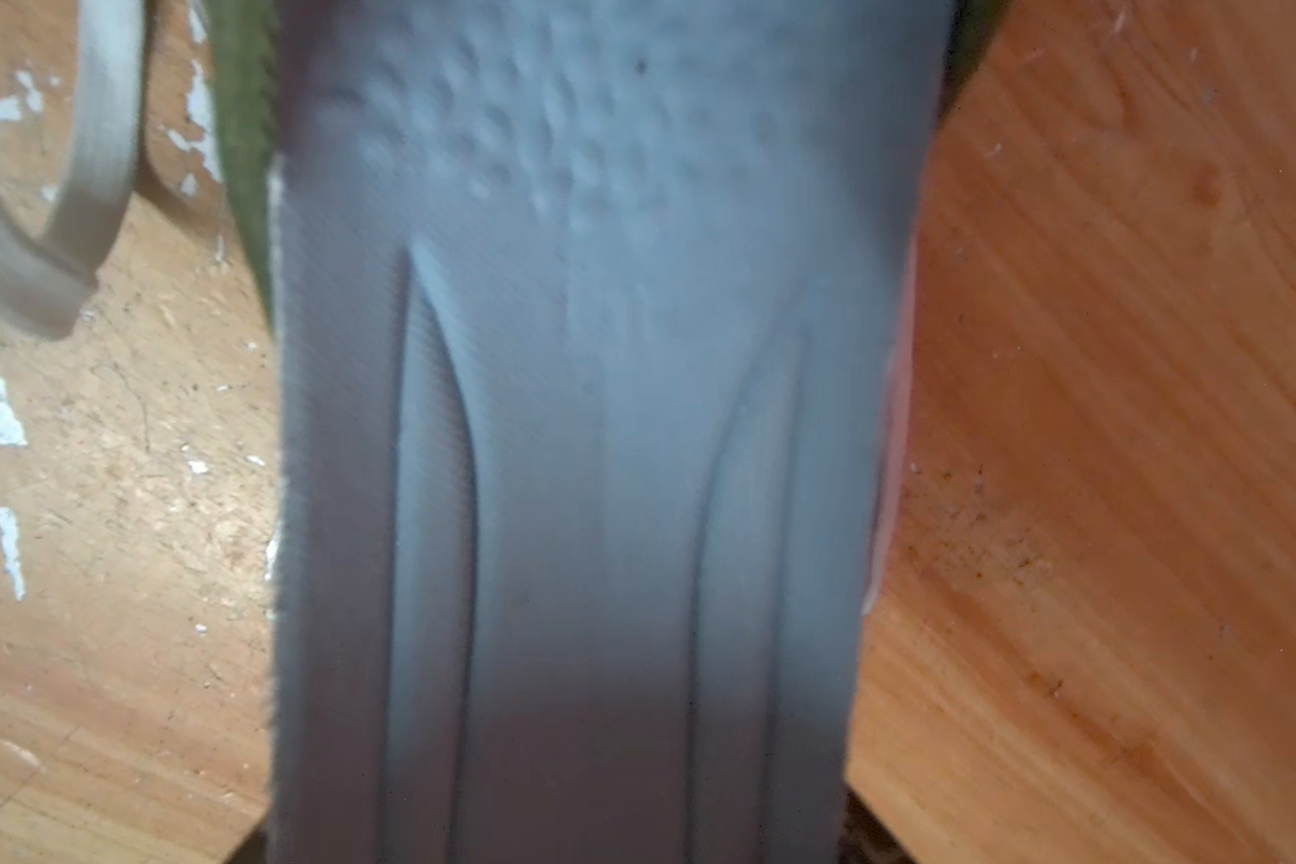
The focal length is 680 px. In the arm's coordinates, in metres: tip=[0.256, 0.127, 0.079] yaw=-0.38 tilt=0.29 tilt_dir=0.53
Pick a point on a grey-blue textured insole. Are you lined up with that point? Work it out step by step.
Grey-blue textured insole: at (619, 26)
Where the gripper would land: (521, 575)
Error right in the image ≈ -0.002 m
Error up in the image ≈ 0.085 m
Image right, in the arm's axes = (cos(yaw), sin(yaw)) = (cos(-0.38), sin(-0.38)) = (0.929, -0.371)
Image up, in the arm's axes = (-sin(yaw), cos(yaw)) = (0.371, 0.929)
Move = error right · image right + error up · image up = -0.002 · (0.929, -0.371) + 0.085 · (0.371, 0.929) = (0.030, 0.080) m
Target = tip + move = (0.256, 0.127) + (0.030, 0.080) = (0.286, 0.207) m
Length of the move = √(0.030² + 0.080²) = 0.085 m
Lined up (within 0.02 m)? 0.085 ≥ 0.02, so no
